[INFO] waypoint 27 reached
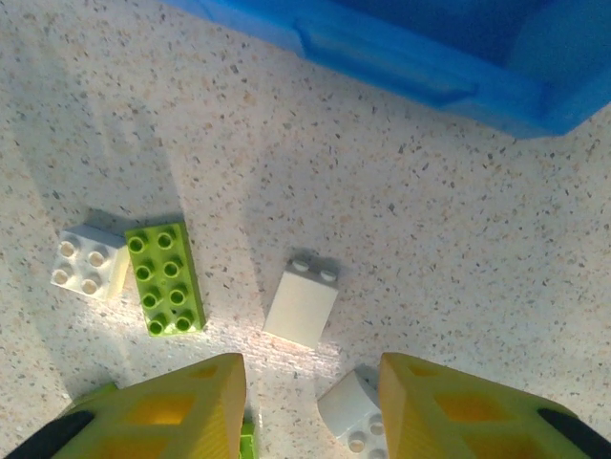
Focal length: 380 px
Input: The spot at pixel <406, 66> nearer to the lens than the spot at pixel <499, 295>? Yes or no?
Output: Yes.
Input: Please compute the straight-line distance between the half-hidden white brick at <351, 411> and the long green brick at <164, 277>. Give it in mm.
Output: Around 130 mm.
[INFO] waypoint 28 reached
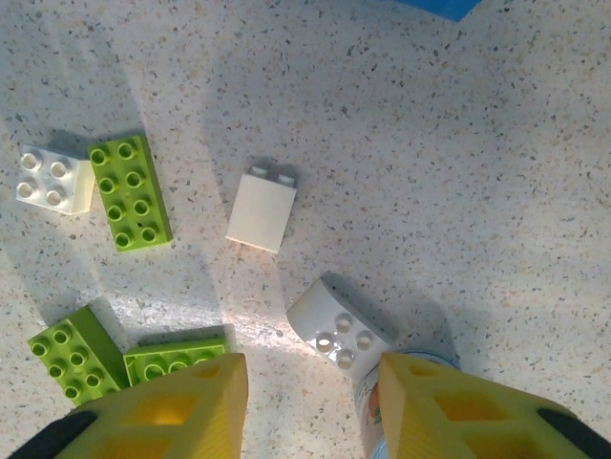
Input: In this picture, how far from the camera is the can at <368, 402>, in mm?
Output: Depth: 218 mm.
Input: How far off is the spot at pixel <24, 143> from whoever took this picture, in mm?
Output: Approximately 219 mm.
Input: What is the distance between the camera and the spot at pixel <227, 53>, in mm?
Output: The camera is 208 mm from the spot at pixel <227, 53>.
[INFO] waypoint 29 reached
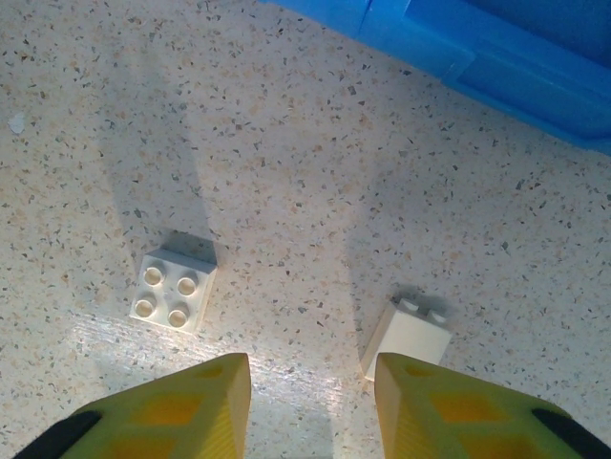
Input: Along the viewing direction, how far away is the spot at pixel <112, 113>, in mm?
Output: Approximately 183 mm.
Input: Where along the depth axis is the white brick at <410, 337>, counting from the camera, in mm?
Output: It's about 182 mm away.
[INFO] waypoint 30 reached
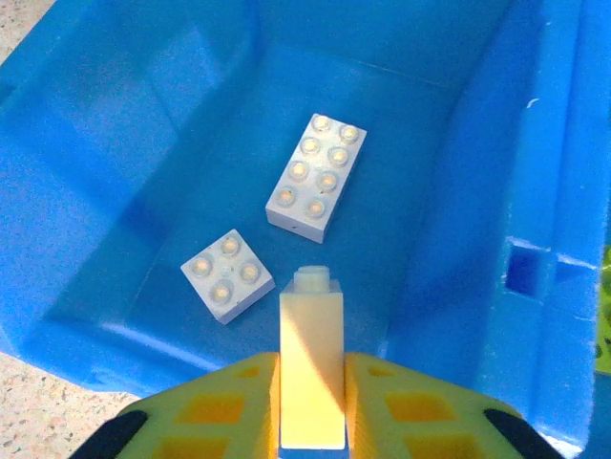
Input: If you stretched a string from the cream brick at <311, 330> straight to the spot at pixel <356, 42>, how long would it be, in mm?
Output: It's about 193 mm.
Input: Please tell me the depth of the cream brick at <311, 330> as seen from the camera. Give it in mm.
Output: The cream brick at <311, 330> sits about 91 mm away.
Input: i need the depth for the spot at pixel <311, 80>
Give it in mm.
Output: Looks like 237 mm.
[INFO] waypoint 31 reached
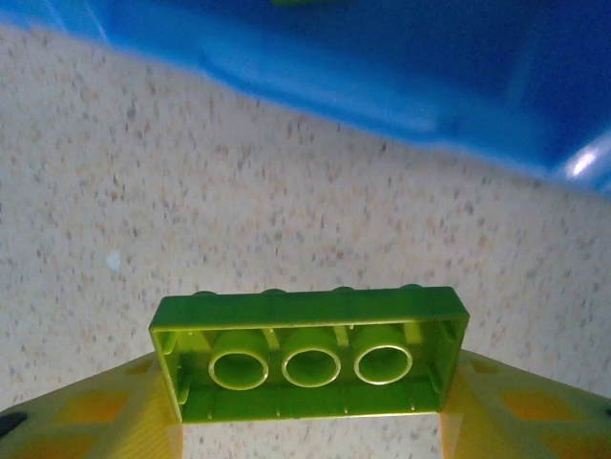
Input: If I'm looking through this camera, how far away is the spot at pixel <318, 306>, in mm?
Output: I'd say 76 mm.
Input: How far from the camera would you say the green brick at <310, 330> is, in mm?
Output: That's 79 mm.
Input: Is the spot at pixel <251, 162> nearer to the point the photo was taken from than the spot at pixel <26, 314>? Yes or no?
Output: Yes.
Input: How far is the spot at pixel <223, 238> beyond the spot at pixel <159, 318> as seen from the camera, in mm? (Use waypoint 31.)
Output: Just about 98 mm.
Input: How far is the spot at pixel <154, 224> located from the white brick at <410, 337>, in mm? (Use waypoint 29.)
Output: That's roughly 140 mm.
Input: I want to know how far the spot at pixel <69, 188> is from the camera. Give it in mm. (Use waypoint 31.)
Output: Estimated at 176 mm.
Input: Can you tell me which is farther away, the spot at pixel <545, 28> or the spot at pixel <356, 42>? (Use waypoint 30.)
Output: The spot at pixel <356, 42> is more distant.
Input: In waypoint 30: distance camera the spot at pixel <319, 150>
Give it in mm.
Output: Looks like 198 mm.
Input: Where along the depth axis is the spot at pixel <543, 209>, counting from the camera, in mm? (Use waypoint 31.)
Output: Somewhere near 155 mm.
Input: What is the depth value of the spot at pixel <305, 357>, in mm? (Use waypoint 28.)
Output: 241 mm, roughly.
